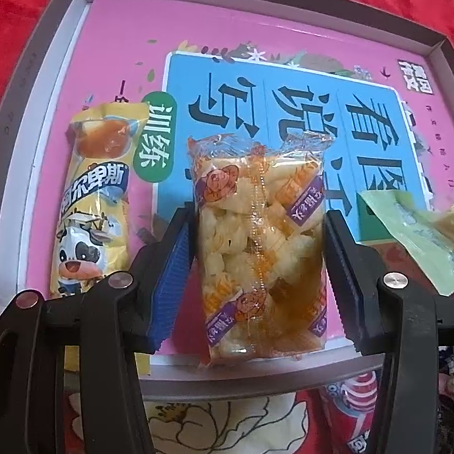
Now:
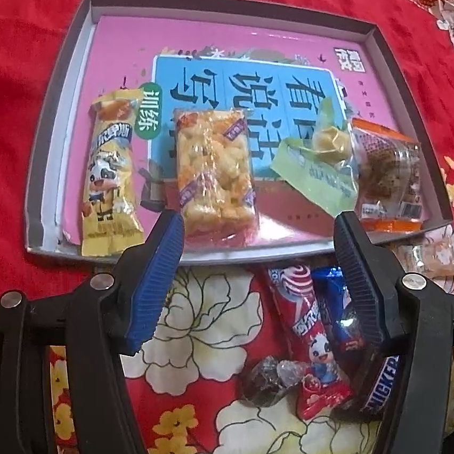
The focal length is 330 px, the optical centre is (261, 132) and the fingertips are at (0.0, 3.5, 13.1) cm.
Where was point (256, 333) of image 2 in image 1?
[297, 447]
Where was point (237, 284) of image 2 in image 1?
[280, 397]
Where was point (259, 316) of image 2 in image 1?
[304, 427]
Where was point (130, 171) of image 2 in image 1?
[123, 239]
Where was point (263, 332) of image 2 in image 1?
[306, 443]
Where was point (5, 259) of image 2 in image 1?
out of view
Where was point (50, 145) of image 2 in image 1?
[7, 179]
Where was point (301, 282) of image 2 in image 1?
[365, 393]
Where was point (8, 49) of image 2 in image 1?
out of view
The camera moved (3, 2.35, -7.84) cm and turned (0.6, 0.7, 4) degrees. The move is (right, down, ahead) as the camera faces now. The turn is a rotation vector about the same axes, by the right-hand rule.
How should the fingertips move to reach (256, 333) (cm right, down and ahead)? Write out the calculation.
Same point in image 1: (297, 447)
Lens distortion: too large to triangulate
Estimated depth ≈ 18.0 cm
Right of the camera ≈ -0.3 cm
Down from the camera ≈ 12.7 cm
From the fingertips = (right, down, depth) - fingertips = (-0.3, 12.7, 18.0) - (0.0, 3.5, 13.1) = (-0.3, 9.2, 4.9) cm
If I closed now, would that point be between the fingertips? no
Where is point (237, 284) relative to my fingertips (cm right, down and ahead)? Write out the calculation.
Same point in image 1: (280, 397)
Lens distortion: too large to triangulate
Estimated depth ≈ 19.1 cm
Right of the camera ≈ -1.5 cm
Down from the camera ≈ 9.5 cm
From the fingertips = (right, down, depth) - fingertips = (-1.5, 9.5, 19.1) - (0.0, 3.5, 13.1) = (-1.5, 6.0, 6.0) cm
If I closed now, would that point be between the fingertips? no
